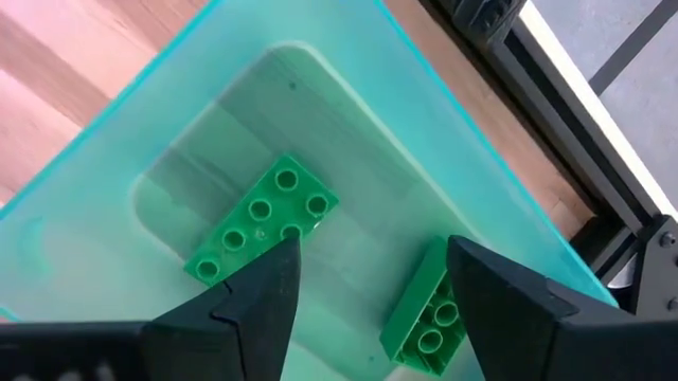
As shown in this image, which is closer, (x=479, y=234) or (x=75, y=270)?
(x=75, y=270)

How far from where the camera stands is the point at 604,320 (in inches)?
2.25

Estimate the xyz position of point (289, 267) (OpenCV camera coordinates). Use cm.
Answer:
(-1.4, 2.0, 8.9)

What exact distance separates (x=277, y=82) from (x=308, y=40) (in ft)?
0.076

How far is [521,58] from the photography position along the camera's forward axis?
0.154m

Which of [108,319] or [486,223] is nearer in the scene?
[108,319]

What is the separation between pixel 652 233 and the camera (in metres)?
0.187

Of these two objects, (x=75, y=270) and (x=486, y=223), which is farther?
(x=486, y=223)

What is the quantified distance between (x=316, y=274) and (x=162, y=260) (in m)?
0.073

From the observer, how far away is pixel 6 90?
5.19 inches

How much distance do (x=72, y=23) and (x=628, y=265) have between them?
292 millimetres

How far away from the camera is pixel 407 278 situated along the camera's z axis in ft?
0.623

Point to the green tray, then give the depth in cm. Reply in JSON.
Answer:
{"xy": [138, 126], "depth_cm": 14.5}

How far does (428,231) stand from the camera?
187 millimetres

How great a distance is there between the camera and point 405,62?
0.164 metres

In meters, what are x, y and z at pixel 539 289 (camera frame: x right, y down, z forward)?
(0.040, 0.020, 0.069)

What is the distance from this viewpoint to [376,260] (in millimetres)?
184

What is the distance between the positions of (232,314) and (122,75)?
0.127 meters
